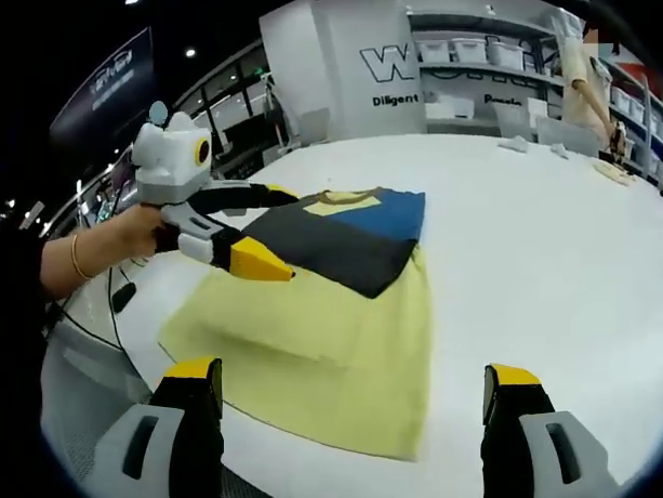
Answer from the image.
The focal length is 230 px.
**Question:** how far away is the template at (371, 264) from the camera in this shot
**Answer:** 27.4 centimeters

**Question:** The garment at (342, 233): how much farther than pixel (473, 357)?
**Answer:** 19.9 centimeters

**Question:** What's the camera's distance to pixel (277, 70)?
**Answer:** 199.2 centimeters

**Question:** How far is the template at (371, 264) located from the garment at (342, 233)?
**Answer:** 9.2 centimeters

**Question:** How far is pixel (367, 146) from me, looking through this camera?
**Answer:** 85.4 centimeters

